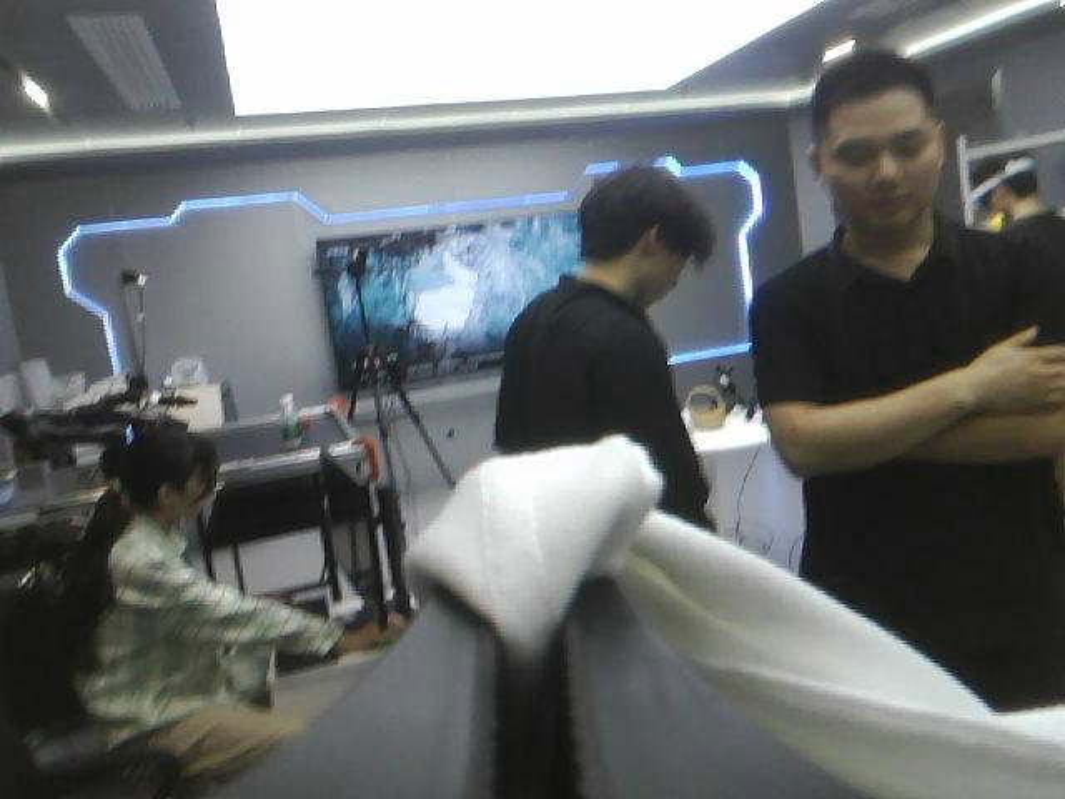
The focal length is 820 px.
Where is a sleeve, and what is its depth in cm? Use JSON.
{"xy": [789, 370], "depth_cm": 94.6}
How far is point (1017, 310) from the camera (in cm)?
85.3
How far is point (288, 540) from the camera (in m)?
2.039
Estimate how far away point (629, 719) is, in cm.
6.9
